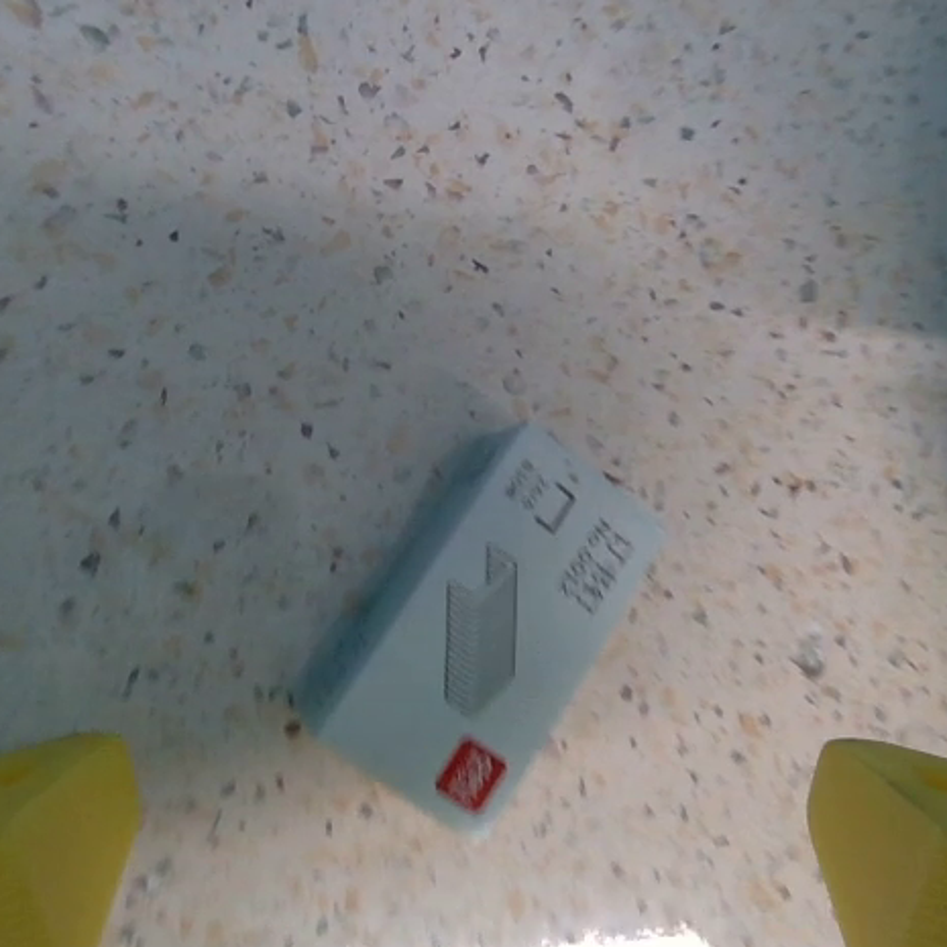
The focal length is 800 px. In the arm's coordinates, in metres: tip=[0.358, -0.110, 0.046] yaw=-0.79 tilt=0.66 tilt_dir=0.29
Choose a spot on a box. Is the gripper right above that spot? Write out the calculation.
Box: at (440, 691)
Going straight down, the gripper lands at: (423, 744)
Offset right in the image ≈ 0.002 m
Offset up in the image ≈ 0.006 m
Image right, in the arm's axes = (cos(yaw), sin(yaw)) = (cos(-0.79), sin(-0.79)) = (0.704, -0.710)
Image up, in the arm's axes = (-sin(yaw), cos(yaw)) = (0.710, 0.704)
Move = offset right * image right + offset up * image up = 0.002 * (0.704, -0.710) + 0.006 * (0.710, 0.704) = (0.006, 0.003) m
New position = tip + move = (0.358, -0.110) + (0.006, 0.003) = (0.364, -0.107) m
Distance to move = sqrt(0.006^2 + 0.003^2) = 0.007 m
Lined up (within 0.02 m)? 0.007 < 0.02, so yes
